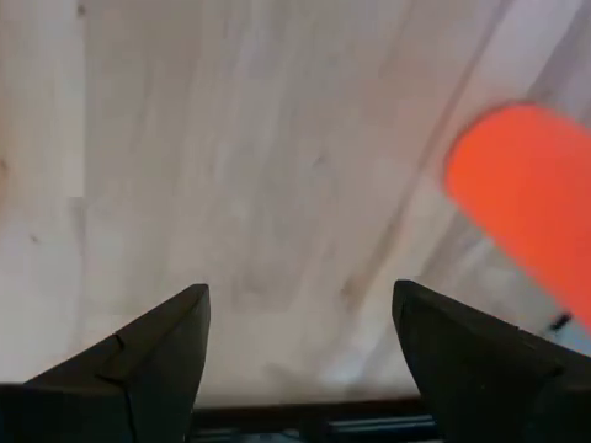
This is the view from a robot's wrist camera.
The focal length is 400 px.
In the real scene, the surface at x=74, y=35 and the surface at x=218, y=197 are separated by 106 mm, point to point.
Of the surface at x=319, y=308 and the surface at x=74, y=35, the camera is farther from the surface at x=319, y=308.
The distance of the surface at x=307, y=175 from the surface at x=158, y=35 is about 109 mm.
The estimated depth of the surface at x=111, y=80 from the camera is 176 mm.
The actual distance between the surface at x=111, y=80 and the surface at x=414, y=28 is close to 149 mm.
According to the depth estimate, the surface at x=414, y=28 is 204 mm from the camera.
